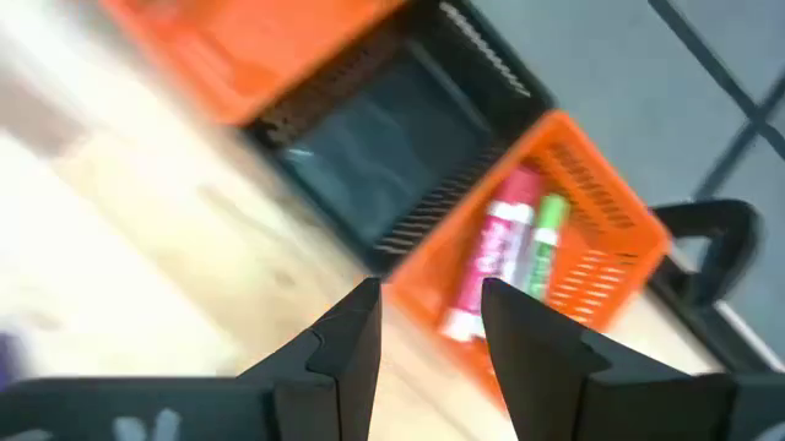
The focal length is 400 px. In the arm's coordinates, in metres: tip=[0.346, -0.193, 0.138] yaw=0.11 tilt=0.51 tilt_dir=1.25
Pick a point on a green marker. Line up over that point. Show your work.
Green marker: pixel (555, 207)
Going straight down, the gripper lands at: (356, 274)
Offset right in the picture: about 0.133 m
Offset up in the picture: about 0.045 m
Picture right, in the arm's axes = (cos(yaw), sin(yaw)) = (cos(0.11), sin(0.11)) = (0.994, 0.110)
Picture up, in the arm's axes = (-sin(yaw), cos(yaw)) = (-0.110, 0.994)
Move = offset right * picture right + offset up * picture up = 0.133 * (0.994, 0.110) + 0.045 * (-0.110, 0.994) = (0.127, 0.059) m
Goal = tip + move = (0.346, -0.193) + (0.127, 0.059) = (0.473, -0.134) m
Length of the move = sqrt(0.127^2 + 0.059^2) = 0.140 m
Lined up already (within 0.02 m)? 0.140 >= 0.02, so no
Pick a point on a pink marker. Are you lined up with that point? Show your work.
Pink marker: pixel (510, 212)
Going straight down, the gripper lands at: (356, 274)
Offset right in the picture: about 0.096 m
Offset up in the picture: about 0.040 m
Picture right, in the arm's axes = (cos(yaw), sin(yaw)) = (cos(0.11), sin(0.11)) = (0.994, 0.110)
Picture up, in the arm's axes = (-sin(yaw), cos(yaw)) = (-0.110, 0.994)
Move = offset right * picture right + offset up * picture up = 0.096 * (0.994, 0.110) + 0.040 * (-0.110, 0.994) = (0.091, 0.050) m
Goal = tip + move = (0.346, -0.193) + (0.091, 0.050) = (0.437, -0.143) m
Length of the move = sqrt(0.091^2 + 0.050^2) = 0.104 m
Lined up (within 0.02 m)? 0.104 >= 0.02, so no
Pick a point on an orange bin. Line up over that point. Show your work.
Orange bin: pixel (615, 244)
Going straight down, the gripper lands at: (356, 274)
Offset right in the picture: about 0.176 m
Offset up in the picture: about 0.021 m
Picture right, in the arm's axes = (cos(yaw), sin(yaw)) = (cos(0.11), sin(0.11)) = (0.994, 0.110)
Picture up, in the arm's axes = (-sin(yaw), cos(yaw)) = (-0.110, 0.994)
Move = offset right * picture right + offset up * picture up = 0.176 * (0.994, 0.110) + 0.021 * (-0.110, 0.994) = (0.173, 0.040) m
Goal = tip + move = (0.346, -0.193) + (0.173, 0.040) = (0.519, -0.153) m
Length of the move = sqrt(0.173^2 + 0.040^2) = 0.178 m
Lined up already (within 0.02 m)? 0.178 >= 0.02, so no
